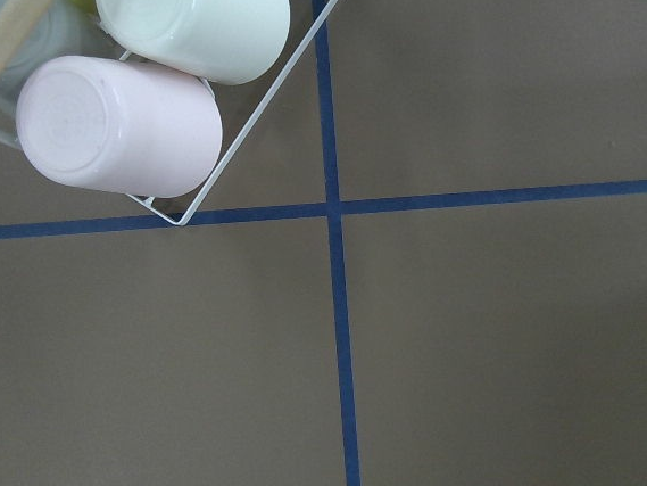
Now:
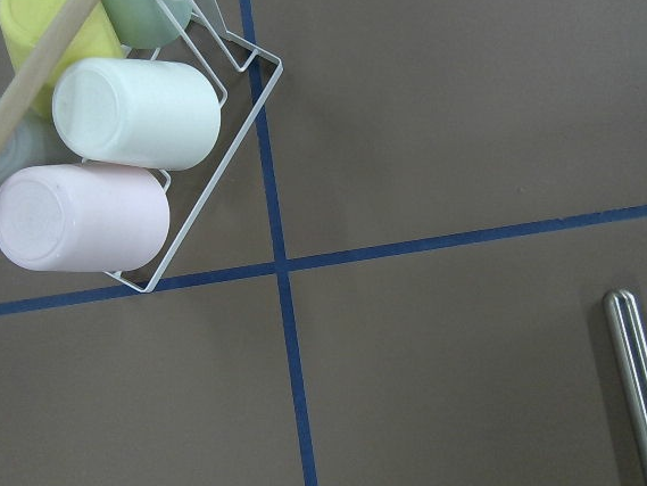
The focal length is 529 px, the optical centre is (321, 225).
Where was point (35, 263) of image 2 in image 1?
[70, 176]
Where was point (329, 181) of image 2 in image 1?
[394, 116]
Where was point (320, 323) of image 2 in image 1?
[372, 275]
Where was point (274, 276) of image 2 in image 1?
[325, 218]
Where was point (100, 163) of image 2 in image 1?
[148, 62]
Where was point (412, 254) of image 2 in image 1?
[482, 206]
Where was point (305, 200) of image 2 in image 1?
[365, 136]
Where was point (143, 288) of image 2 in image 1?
[177, 221]
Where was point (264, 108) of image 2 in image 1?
[325, 24]
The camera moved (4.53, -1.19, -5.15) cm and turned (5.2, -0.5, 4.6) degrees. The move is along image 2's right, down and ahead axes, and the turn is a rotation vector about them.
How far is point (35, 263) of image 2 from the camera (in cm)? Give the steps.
Match in image 1: (70, 176)
Lens distortion: small
With the camera's turn undone = (70, 176) rotated by (-5.2, 0.5, -4.6) degrees = (75, 244)
Shift in x = 75 − 35 = 40 px
Pixels from centre = 75 − 321 = -246 px
Depth = (focal length × move right − pixels from centre × move ahead) ÷ shift = (529 × 4.53 − (-246) × (-5.15)) ÷ 40 = (2396.37 − 1266.9) ÷ 40 = 1129.47 ÷ 40 = 28.2 cm
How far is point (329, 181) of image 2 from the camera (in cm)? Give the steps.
Match in image 1: (394, 116)
Lens distortion: small
With the camera's turn undone = (394, 116) rotated by (-5.2, 0.5, -4.6) degrees = (391, 160)
Shift in x = 391 − 329 = 62 px
Pixels from centre = 391 − 321 = 70 px
Depth = (focal length × move right − pixels from centre × move ahead) ÷ shift = (529 × 4.53 − 70 × (-5.15)) ÷ 62 = (2396.37 − (-360.5)) ÷ 62 = 2756.87 ÷ 62 = 44.5 cm
